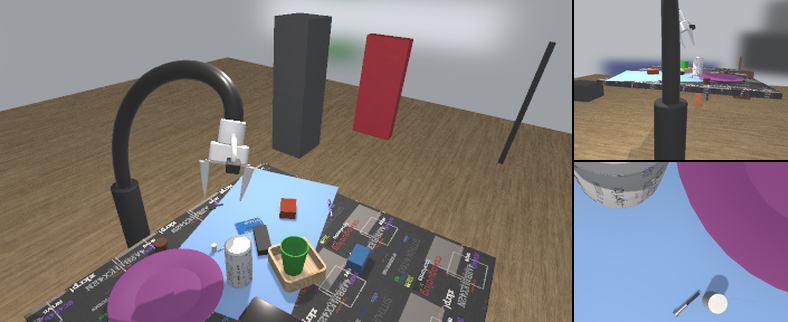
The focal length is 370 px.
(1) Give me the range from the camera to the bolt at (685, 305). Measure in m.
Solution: roughly 0.281 metres
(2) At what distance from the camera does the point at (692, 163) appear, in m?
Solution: roughly 0.275 metres
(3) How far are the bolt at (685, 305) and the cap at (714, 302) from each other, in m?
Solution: roughly 0.026 metres
